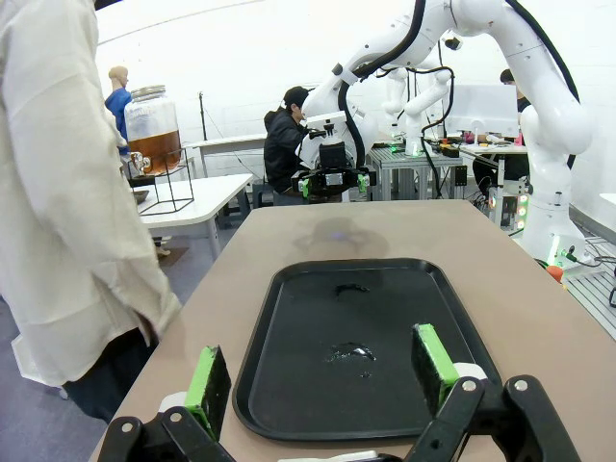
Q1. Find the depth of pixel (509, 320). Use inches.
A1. 16.1

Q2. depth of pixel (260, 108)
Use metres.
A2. 3.776

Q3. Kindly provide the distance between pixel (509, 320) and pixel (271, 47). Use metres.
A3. 4.002

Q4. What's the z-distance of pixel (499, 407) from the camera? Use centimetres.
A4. 8.3

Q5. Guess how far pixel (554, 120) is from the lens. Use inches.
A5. 22.5

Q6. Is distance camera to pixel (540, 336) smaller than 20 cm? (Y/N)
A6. N.

